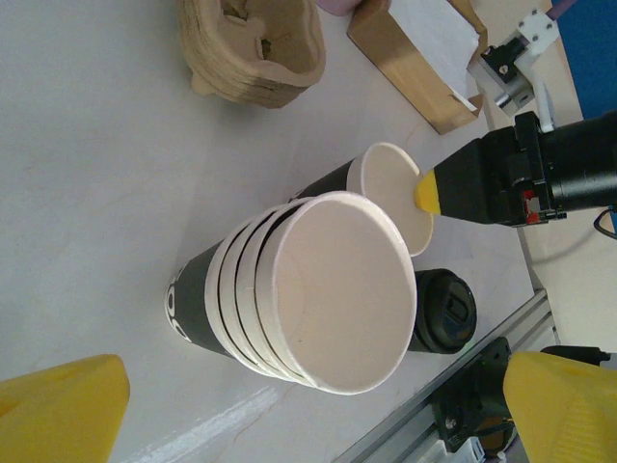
The spot at pixel [576, 406] lies at roughly 69mm from the camera.
Relative to the camera, the spot at pixel [481, 391] sits at a depth of 456mm.
The vector from the spot at pixel [198, 189] to the spot at pixel [426, 314] has a length of 249mm.
The spot at pixel [398, 337] appears at a camera distance of 185mm.
Between the spot at pixel [426, 314] and the spot at pixel [436, 148], the object deeper in the scene is the spot at pixel [436, 148].
The range from the camera to the spot at pixel [320, 323] is 225mm.
The spot at pixel [198, 189] sits 299mm from the camera.
